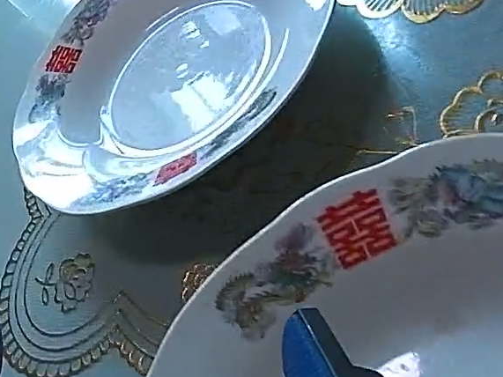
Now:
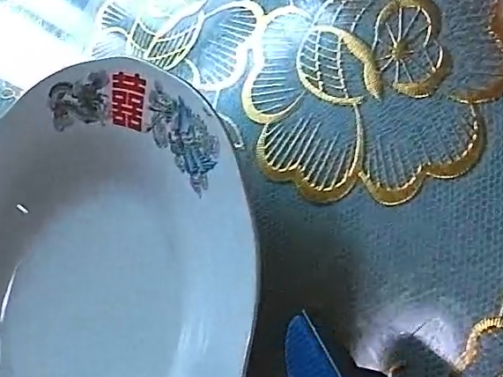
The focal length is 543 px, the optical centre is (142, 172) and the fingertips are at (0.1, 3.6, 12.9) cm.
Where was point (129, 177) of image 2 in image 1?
out of view
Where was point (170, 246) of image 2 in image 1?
[264, 27]
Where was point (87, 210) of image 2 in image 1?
[203, 9]
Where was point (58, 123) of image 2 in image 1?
out of view
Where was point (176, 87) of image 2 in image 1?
out of view
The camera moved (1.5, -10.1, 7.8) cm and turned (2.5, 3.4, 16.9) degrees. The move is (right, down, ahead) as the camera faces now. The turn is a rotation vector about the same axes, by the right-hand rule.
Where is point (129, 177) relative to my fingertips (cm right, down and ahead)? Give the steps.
Same point in image 1: out of view, so can't triangulate
Estimated depth ≈ 21.3 cm
Right of the camera = (x - centre x) * depth / focal length = (129 - 142) * 21.3 / 543 = -0.5 cm
Down from the camera = (y - centre y) * depth / focal length = (177 - 172) * 21.3 / 543 = 0.2 cm
From the fingertips = (right, down, depth) - fingertips = (-0.5, 0.2, 21.3) - (0.1, 3.6, 12.9) = (-0.6, -3.4, 8.4) cm
Between the fingers? no
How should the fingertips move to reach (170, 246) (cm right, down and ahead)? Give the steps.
Same point in image 1: (264, 27)
Lens distortion: small
Without the rotation = (264, 27) rotated by (-2.5, -3.4, -16.9) degrees = (187, 29)
Disparity in y = 29 - 246 = -217 px
Pixels from centre = 29 - 172 = -143 px
Depth = (focal length * move down - pixels from centre * move ahead) / disparity = (543 * (-10.1) - (-143) * 7.8) / (-217) = (-5484.3 - (-1115.4)) / (-217) = -4368.9 / (-217) = 20.1 cm
Right of the camera = (x - centre x) * depth / focal length = (170 - 142) * 20.1 / 543 = 1.0 cm
Down from the camera = (y - centre y) * depth / focal length = (246 - 172) * 20.1 / 543 = 2.7 cm
From the fingertips = (right, down, depth) - fingertips = (1.0, 2.7, 20.1) - (0.1, 3.6, 12.9) = (0.9, -0.9, 7.2) cm
Between the fingers? no
